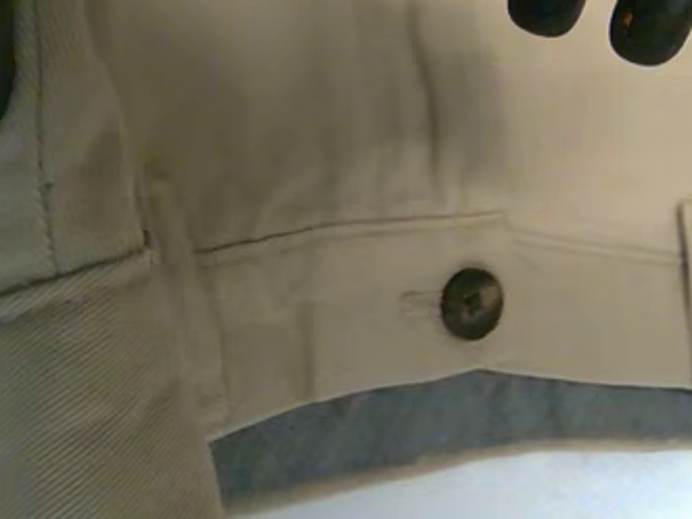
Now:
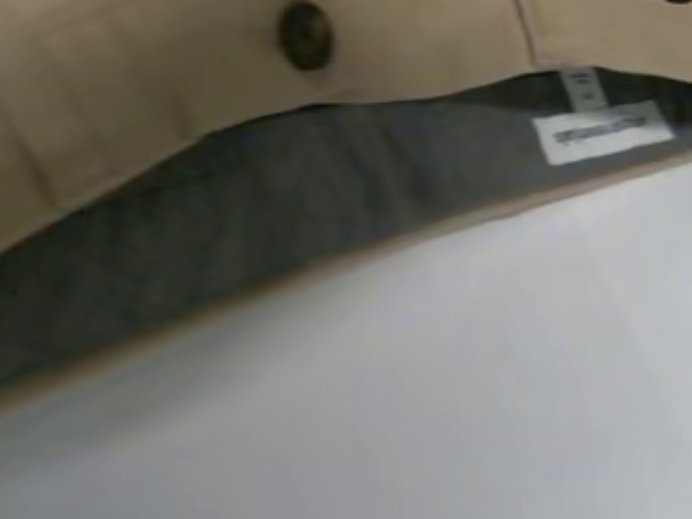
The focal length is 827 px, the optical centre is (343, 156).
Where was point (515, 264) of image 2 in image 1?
[630, 495]
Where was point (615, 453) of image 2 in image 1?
out of view
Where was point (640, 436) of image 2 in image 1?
out of view
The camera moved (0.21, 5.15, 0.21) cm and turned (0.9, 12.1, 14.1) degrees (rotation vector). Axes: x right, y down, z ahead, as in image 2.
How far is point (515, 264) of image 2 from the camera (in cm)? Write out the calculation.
In image 1: (630, 495)
Lens distortion: small
With the camera's turn undone = (630, 495) rotated by (-0.9, -12.1, -14.1) degrees = (518, 435)
Shift in y = 435 − 264 = 171 px
Pixels from centre = 435 − 156 = 279 px
Depth = (focal length × move down − pixels from centre × move ahead) ÷ shift = (827 × 5.15 − 279 × 0.21) ÷ 171 = (4259.05 − 58.59) ÷ 171 = 4200.46 ÷ 171 = 24.6 cm
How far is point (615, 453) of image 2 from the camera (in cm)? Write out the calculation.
In image 1: out of view, so can't triangulate
Depth ≈ 23.5 cm
